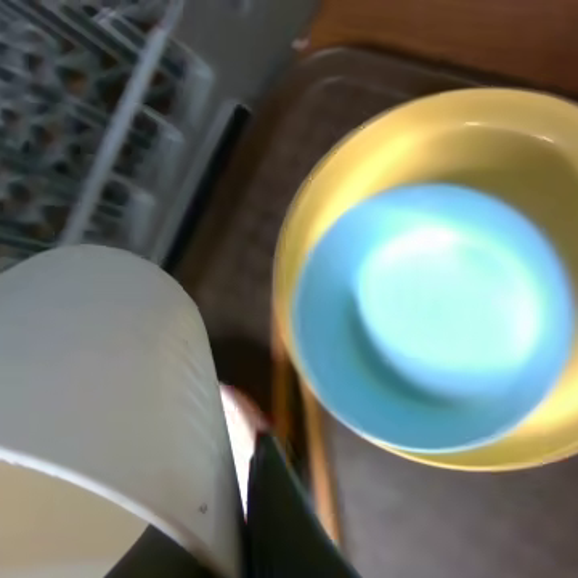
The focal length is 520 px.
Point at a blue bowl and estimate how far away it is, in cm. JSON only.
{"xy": [435, 310], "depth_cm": 27.1}
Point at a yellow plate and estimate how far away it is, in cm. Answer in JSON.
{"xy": [514, 143], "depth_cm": 25.6}
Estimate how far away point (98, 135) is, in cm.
40.1
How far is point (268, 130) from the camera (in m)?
0.336
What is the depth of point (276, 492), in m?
0.070
